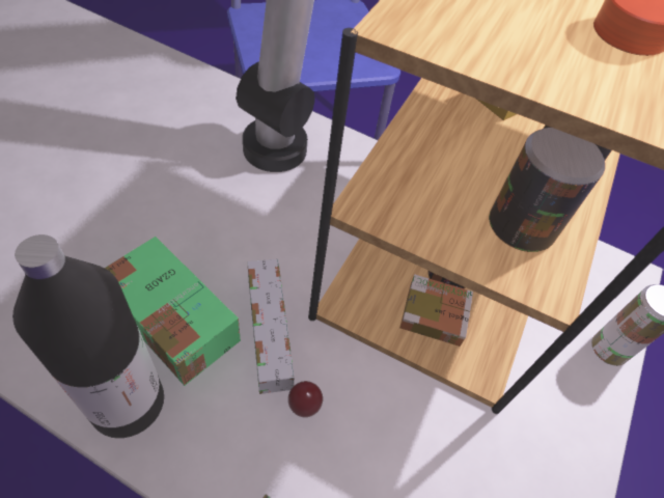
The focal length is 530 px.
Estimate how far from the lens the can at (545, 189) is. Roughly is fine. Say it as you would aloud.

Forty-eight centimetres

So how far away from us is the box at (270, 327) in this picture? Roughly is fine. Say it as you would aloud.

Sixty-eight centimetres

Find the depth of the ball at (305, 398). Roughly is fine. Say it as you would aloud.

Sixty-two centimetres

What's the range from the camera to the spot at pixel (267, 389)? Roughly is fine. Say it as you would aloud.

Sixty-six centimetres

